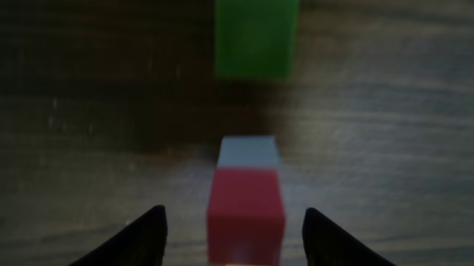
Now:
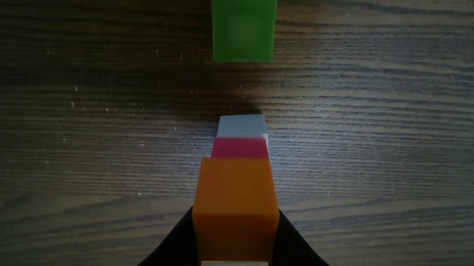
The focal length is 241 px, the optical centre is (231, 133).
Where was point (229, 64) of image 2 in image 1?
[233, 79]
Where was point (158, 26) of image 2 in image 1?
[151, 33]
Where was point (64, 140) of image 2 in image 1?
[42, 160]
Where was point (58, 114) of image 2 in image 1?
[34, 132]
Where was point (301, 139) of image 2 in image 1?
[315, 166]
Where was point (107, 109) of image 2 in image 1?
[90, 127]
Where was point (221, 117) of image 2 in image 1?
[224, 139]
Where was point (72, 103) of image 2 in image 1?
[51, 118]
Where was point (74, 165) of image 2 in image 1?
[53, 188]
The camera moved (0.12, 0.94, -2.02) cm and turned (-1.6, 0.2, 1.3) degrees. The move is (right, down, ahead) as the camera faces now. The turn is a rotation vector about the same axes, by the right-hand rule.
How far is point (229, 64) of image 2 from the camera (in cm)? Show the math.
Match in image 1: (233, 79)
Lens distortion: small
Corrected for the turn = (233, 79) rotated by (1.6, -0.2, -1.3) degrees = (231, 72)
Shift in y = 72 − 64 = 8 px, too small to triangulate
Estimated depth ≈ 12.9 cm
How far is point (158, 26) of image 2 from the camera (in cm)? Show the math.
Match in image 1: (151, 33)
Lens distortion: small
Corrected for the turn = (151, 33) rotated by (1.6, -0.2, -1.3) degrees = (147, 27)
Shift in x = 147 − 158 = -11 px
Pixels from centre = 147 − 231 = -84 px
Depth = (focal length × move right − pixels from centre × move ahead) / shift = (241 × 0.12 − (-84) × (-2.02)) / (-11) = (28.92 − 169.68) / (-11) = -140.76 / (-11) = 12.8 cm
